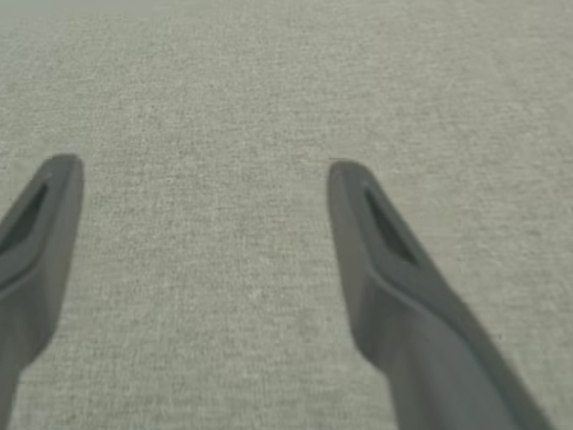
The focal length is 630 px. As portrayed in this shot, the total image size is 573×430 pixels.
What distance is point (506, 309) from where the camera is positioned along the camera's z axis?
18.4cm

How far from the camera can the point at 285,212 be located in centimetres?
21.3

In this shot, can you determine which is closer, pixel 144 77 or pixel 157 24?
pixel 144 77

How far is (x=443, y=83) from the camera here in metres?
0.262

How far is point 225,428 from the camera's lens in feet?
0.539

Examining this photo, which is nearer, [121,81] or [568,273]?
[568,273]

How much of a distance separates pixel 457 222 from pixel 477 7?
0.156 metres

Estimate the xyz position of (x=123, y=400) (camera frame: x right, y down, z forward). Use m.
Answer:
(-0.045, 0.050, 0.170)

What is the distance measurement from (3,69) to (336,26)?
0.175 m

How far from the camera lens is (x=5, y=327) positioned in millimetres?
74

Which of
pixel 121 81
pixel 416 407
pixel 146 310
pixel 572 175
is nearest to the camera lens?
pixel 416 407

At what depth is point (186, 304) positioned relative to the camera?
0.190m

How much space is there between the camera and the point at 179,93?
27.1 centimetres

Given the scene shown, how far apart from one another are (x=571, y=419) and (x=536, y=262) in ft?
0.157

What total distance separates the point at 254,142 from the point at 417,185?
64mm

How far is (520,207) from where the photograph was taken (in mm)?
210

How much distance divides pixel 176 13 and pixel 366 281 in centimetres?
29.8

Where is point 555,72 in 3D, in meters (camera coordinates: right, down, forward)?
(0.110, -0.059, 0.264)

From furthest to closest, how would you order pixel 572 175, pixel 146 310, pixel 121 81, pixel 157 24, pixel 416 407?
pixel 157 24
pixel 121 81
pixel 572 175
pixel 146 310
pixel 416 407

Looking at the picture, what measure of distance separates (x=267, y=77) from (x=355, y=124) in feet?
0.177

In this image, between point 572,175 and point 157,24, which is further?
point 157,24

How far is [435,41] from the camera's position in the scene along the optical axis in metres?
0.289

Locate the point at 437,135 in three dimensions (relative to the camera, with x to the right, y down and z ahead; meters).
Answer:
(0.055, -0.030, 0.237)
